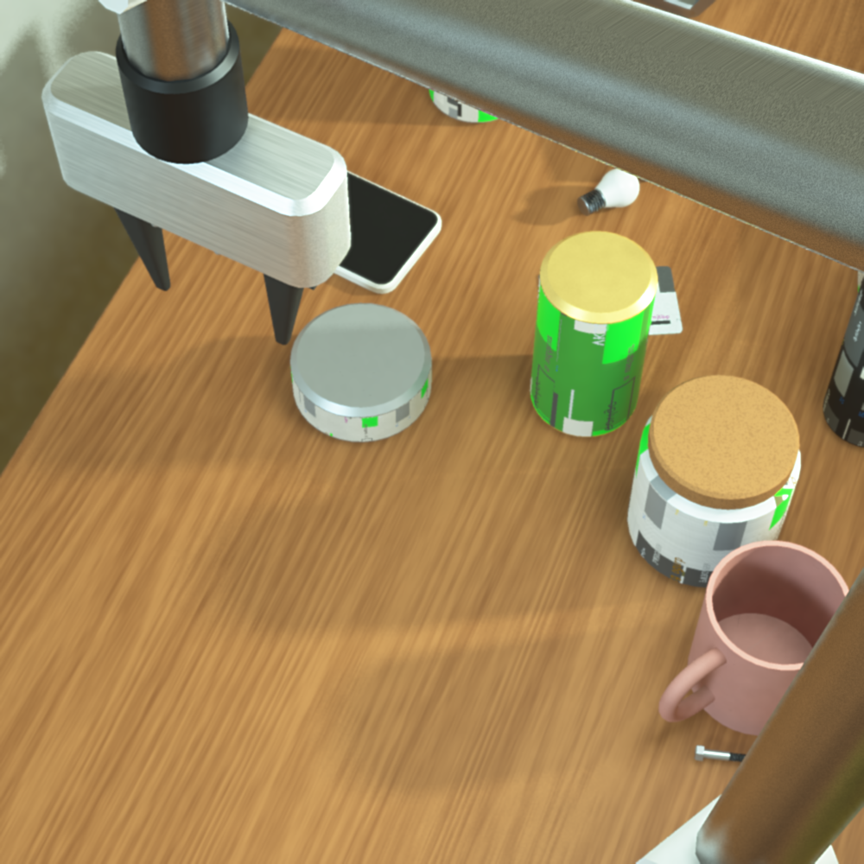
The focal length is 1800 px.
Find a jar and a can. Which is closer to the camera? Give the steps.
Jar: at (712, 475), depth ≈ 95.7 cm
Can: at (361, 371), depth ≈ 107.3 cm
Compare the depths: 95.7 < 107.3
Answer: jar
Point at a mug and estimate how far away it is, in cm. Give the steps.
Pixel: (761, 621)
Edge pixels: (699, 710), (802, 546)
Size in pixels = √((802 - 699)² + (710 - 546)²) = 194 px
Actual size ≈ 10.5 cm
Distance = focal length × actual size / size in pixels = 1800 × 10.5 / 194 = 97.4 cm
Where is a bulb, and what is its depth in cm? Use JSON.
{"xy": [610, 193], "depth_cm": 117.2}
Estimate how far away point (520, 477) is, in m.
1.074
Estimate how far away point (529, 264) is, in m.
1.164
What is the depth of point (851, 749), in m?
0.550
